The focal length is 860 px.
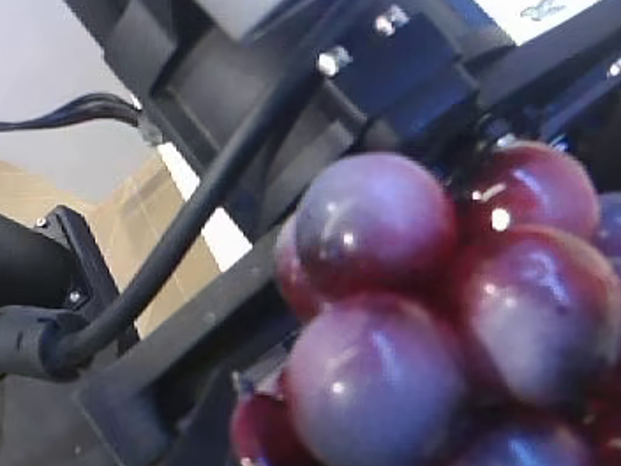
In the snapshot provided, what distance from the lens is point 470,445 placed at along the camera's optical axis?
8.3cm

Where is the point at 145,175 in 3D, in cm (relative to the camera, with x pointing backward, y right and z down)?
(-168.9, -32.4, -11.3)

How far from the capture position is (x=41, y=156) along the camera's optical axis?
60.17 inches

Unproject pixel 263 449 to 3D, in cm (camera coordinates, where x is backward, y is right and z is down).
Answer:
(-9.1, -0.5, 2.3)

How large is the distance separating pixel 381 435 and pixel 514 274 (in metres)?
0.020

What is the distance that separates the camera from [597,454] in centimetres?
8.9

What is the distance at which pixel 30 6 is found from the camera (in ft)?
4.067

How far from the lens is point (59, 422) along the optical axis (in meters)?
0.558

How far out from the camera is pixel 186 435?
0.319 ft

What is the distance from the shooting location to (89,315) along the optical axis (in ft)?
1.821

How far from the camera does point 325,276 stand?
91 mm

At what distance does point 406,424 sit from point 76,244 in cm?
52.7

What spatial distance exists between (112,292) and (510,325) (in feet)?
1.676

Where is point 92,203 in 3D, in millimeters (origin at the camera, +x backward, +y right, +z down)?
(-1731, -439, -59)

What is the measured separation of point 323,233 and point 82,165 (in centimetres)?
156.8

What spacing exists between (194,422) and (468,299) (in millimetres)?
36

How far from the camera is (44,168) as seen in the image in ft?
5.120
